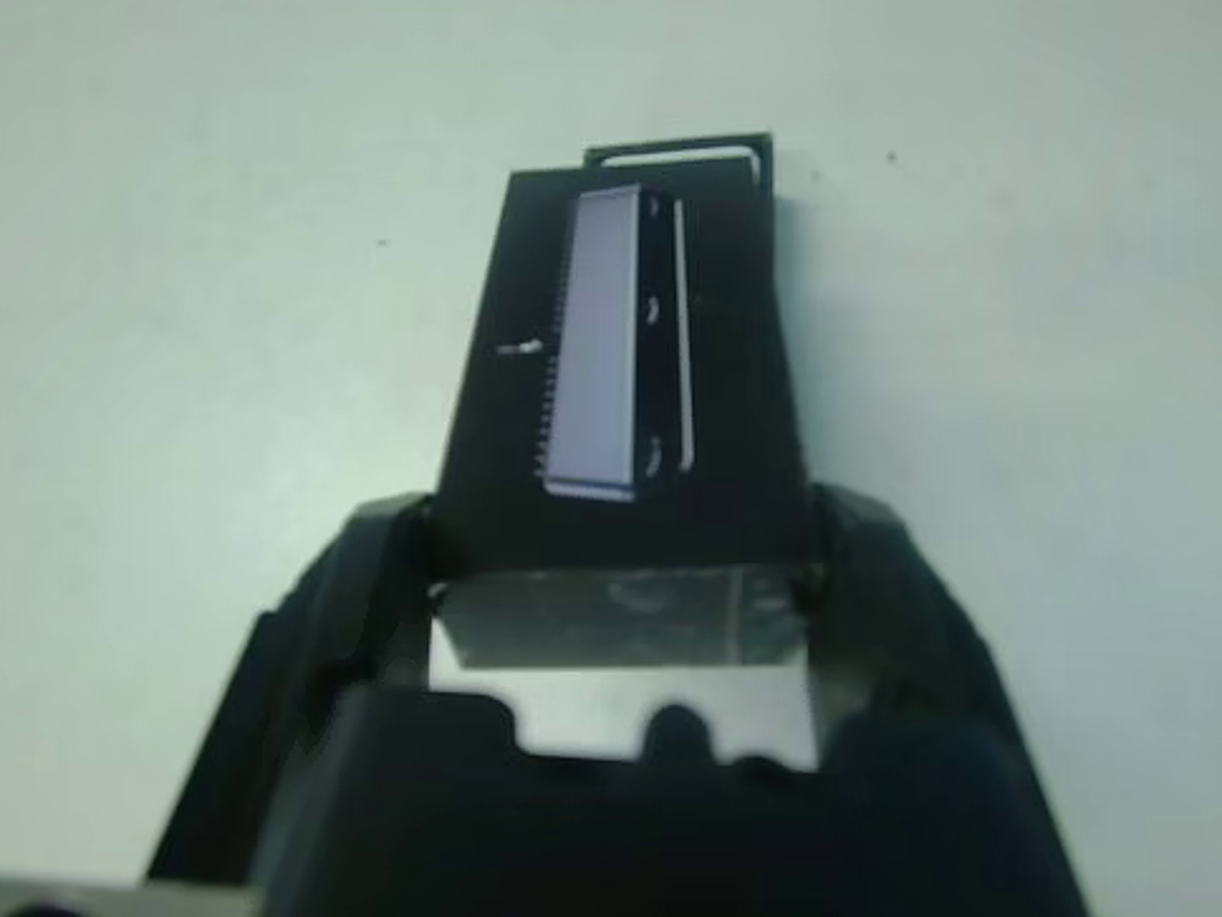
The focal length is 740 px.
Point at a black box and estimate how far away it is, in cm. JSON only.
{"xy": [619, 511], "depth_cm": 10.6}
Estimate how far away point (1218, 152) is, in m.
0.193
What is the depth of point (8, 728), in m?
0.215
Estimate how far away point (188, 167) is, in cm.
24.6
